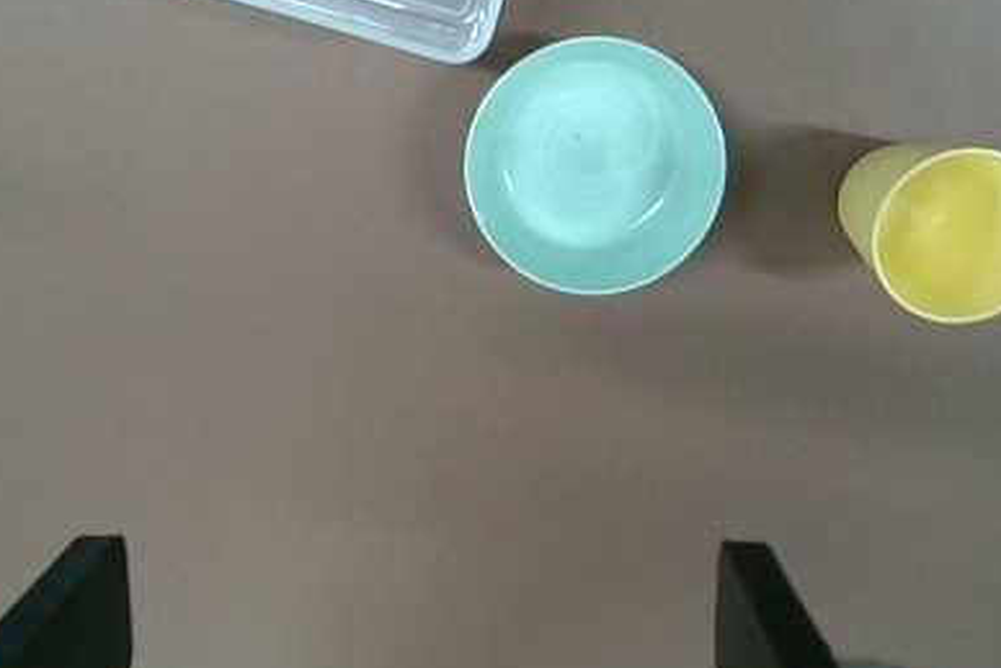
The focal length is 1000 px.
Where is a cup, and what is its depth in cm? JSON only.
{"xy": [950, 225], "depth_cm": 48.4}
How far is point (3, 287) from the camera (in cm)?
52.6
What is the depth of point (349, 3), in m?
0.482
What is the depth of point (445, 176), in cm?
50.7
